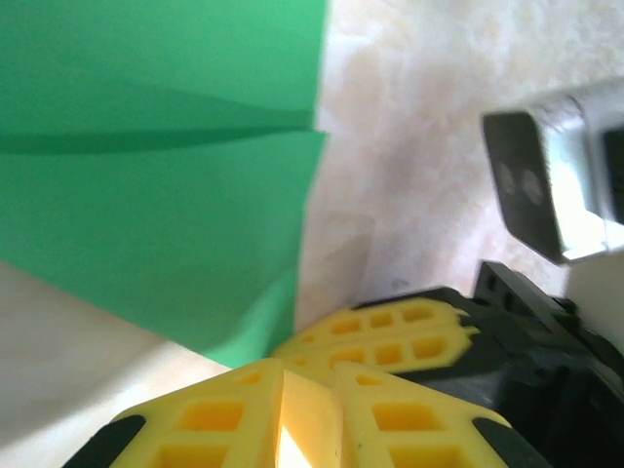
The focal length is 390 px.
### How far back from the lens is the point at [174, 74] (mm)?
~76 mm

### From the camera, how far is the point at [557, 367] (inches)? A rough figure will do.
~4 in

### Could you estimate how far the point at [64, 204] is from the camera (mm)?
~69 mm

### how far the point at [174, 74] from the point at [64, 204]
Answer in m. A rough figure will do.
~0.03 m

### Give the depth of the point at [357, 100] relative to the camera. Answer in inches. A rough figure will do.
~5 in

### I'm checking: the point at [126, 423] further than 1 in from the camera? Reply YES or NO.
YES

